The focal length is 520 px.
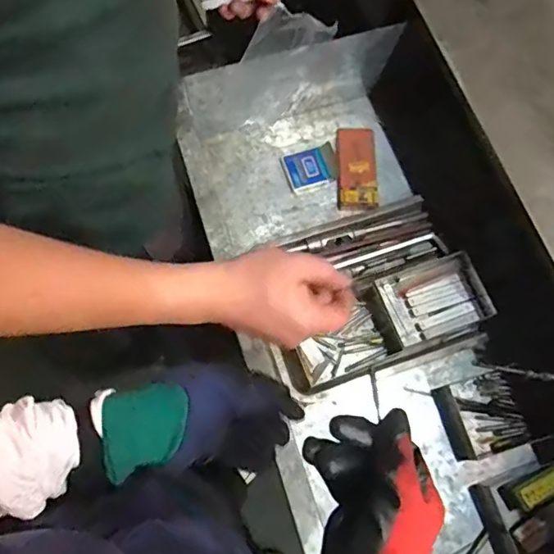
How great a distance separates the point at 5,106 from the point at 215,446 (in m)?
0.323

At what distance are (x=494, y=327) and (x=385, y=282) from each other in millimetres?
171

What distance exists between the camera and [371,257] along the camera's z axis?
822 mm

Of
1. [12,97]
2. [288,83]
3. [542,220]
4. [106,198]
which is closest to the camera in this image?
[12,97]

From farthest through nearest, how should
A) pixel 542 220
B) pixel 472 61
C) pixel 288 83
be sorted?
1. pixel 288 83
2. pixel 472 61
3. pixel 542 220

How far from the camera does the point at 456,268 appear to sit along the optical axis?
31.38 inches

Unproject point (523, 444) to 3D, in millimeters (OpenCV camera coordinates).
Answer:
(345, 235, 729)

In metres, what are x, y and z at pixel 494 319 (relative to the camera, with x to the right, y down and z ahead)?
(0.321, 0.062, 0.767)

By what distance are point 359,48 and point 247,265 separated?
55.3 centimetres

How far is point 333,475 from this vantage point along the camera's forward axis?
34.7 centimetres

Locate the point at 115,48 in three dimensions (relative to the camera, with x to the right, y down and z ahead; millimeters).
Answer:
(-134, -189, 432)

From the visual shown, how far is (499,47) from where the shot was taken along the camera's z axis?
0.737 meters

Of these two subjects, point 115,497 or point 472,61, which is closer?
point 115,497

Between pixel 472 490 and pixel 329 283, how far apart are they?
48.7cm

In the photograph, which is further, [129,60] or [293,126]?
[293,126]

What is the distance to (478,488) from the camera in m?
0.735

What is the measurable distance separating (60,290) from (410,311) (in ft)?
1.885

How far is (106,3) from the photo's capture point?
15.46 inches

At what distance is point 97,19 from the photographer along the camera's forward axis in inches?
15.49

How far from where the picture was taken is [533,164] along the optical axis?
678 mm

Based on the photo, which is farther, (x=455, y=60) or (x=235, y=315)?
(x=455, y=60)

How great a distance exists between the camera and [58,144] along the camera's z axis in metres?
0.457

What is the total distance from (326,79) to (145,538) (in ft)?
2.408
